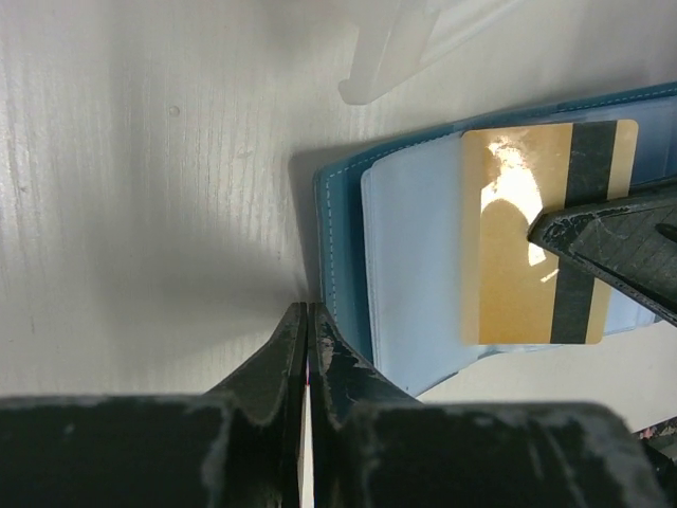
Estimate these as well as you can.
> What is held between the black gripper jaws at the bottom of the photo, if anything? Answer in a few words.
Nothing visible
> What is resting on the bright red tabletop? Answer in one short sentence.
The tabletop is not red but a pale whitish grey, and a blue wallet-like item is on it.
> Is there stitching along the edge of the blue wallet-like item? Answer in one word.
Yes
> how far away is point (94, 217) from the gold-yellow credit card at (520, 243)
Round it.
14 cm
> What distance separates point (396, 152) from the camera? Round it.
14 cm
> Compute the depth of the gold-yellow credit card at (520, 243) in camera coordinates. Round it.
17 cm
